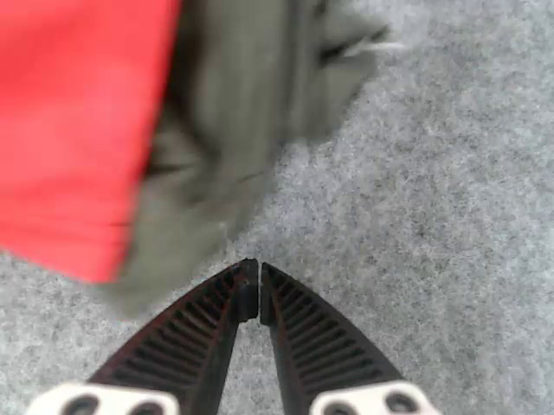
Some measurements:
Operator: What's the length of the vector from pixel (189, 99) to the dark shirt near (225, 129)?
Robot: 1.4 centimetres
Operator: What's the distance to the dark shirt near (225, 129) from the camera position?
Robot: 12.9 centimetres
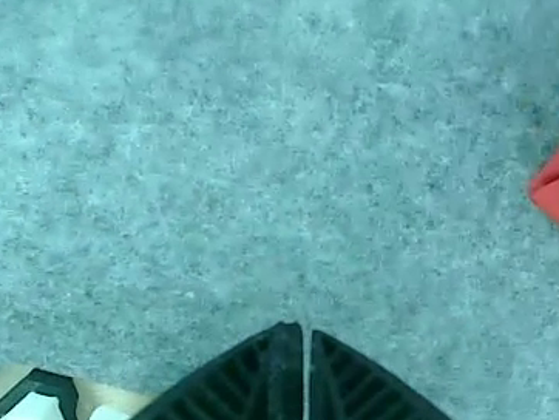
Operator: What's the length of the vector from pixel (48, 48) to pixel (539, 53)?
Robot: 14.4 centimetres
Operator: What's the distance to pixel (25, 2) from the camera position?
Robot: 20.8 centimetres
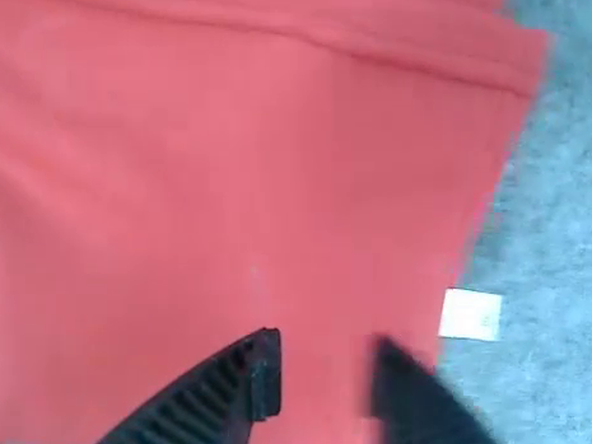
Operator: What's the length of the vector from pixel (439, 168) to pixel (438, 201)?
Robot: 1.1 centimetres
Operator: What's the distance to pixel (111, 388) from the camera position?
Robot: 19.9 centimetres
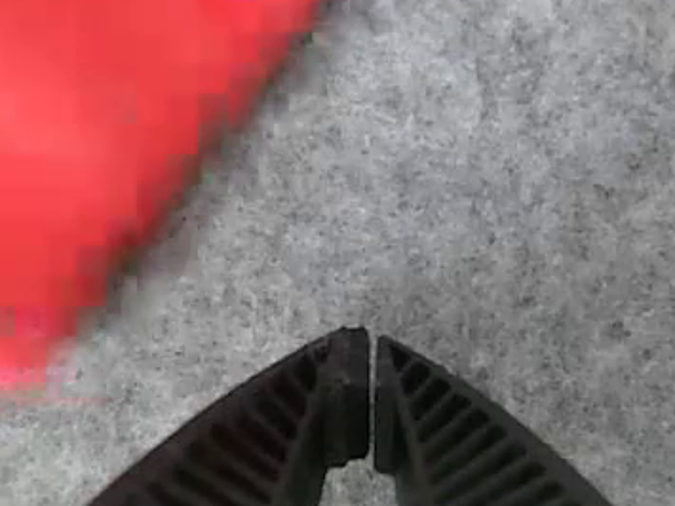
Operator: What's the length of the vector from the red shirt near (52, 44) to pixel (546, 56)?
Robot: 8.0 centimetres
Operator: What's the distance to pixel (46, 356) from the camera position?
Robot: 14.6 centimetres
